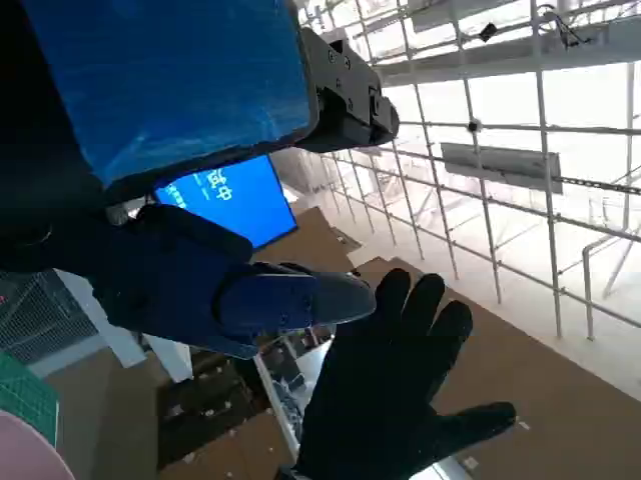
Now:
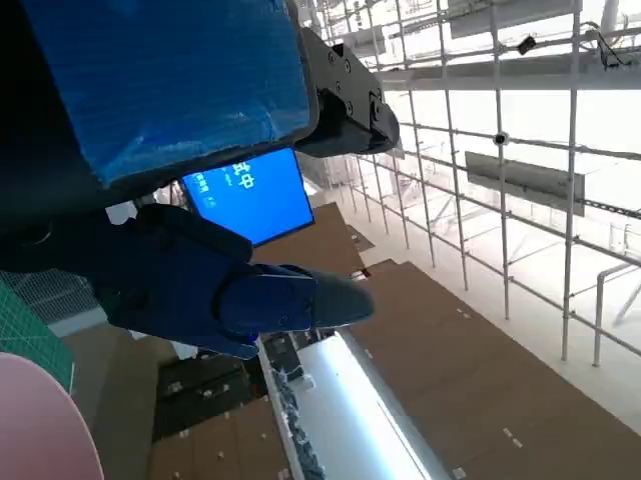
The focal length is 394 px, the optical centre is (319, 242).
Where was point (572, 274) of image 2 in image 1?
[557, 252]
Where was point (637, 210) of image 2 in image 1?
[612, 182]
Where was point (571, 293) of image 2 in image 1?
[559, 271]
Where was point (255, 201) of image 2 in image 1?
[236, 212]
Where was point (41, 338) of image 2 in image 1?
[18, 380]
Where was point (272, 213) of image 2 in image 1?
[254, 223]
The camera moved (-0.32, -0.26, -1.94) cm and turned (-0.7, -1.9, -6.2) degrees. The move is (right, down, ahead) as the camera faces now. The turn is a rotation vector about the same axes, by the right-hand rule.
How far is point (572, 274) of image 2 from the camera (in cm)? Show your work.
Match in image 1: (557, 252)
Lens distortion: small
With the camera's turn undone = (557, 252) rotated by (0.7, 1.9, 6.2) degrees = (573, 274)
Disparity in x = 573 - 572 = 1 px, too small to triangulate
Estimated depth ≈ 307.2 cm
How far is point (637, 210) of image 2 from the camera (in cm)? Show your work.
Match in image 1: (612, 182)
Lens distortion: small
With the camera's turn undone = (612, 182) rotated by (0.7, 1.9, 6.2) degrees = (638, 209)
Disparity in x = 638 - 637 = 1 px, too small to triangulate
Estimated depth ≈ 254.3 cm
